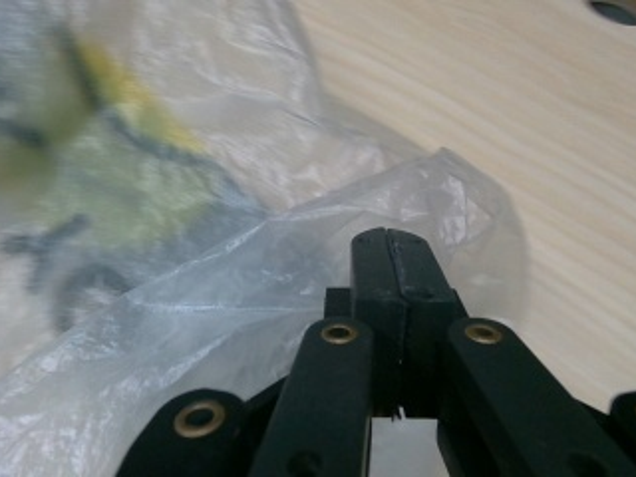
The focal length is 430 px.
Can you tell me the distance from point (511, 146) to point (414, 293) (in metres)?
0.18

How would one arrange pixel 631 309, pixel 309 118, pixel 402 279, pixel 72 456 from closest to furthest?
pixel 402 279
pixel 72 456
pixel 631 309
pixel 309 118

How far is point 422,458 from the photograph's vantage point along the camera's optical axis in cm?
15.7

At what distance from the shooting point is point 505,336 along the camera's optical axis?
0.230ft

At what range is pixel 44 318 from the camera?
188mm

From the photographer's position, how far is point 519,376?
0.06 meters

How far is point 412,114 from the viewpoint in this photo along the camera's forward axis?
0.23 meters

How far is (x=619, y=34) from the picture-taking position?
25.8cm

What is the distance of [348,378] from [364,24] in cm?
25.4

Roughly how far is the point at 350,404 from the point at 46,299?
180 millimetres

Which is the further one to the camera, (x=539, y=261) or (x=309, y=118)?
(x=309, y=118)

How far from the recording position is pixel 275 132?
0.745ft

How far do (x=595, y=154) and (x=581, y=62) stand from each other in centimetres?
6.8

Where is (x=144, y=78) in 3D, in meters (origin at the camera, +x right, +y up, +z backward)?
(-0.096, 0.089, -0.245)

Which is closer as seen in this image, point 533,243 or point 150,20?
point 533,243

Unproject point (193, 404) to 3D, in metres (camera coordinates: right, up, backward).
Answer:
(-0.018, -0.024, -0.063)

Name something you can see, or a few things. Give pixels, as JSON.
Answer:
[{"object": "clear plastic bag", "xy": [225, 269]}]

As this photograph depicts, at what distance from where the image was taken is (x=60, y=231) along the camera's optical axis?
204 mm
